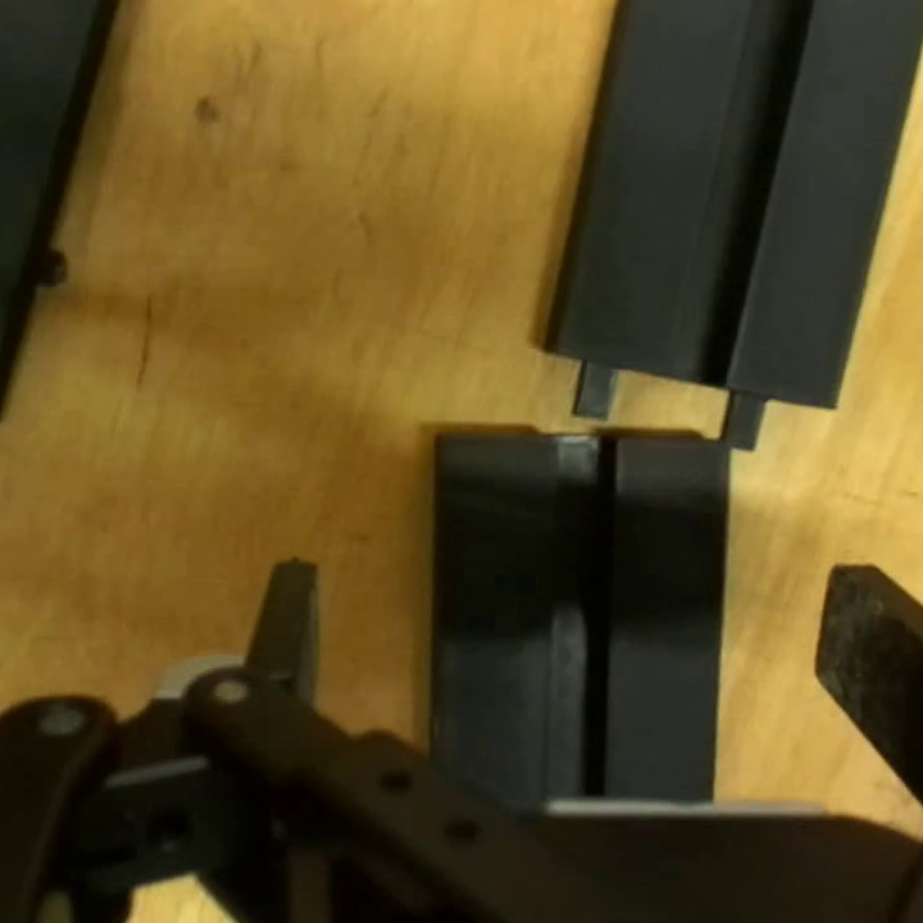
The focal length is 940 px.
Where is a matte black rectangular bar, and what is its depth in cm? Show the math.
Location: (862, 46)
Edge pixels: (774, 181), (883, 207)
Span in pixels = √((883 − 774)² + (207 − 181)²) = 112 px
Actual span ≈ 2.5 cm
Depth = focal length × actual span / span in pixels = 940 × 2.5 / 112 = 21.0 cm
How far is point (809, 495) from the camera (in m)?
0.222
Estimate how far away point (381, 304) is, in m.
0.211
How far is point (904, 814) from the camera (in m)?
0.232
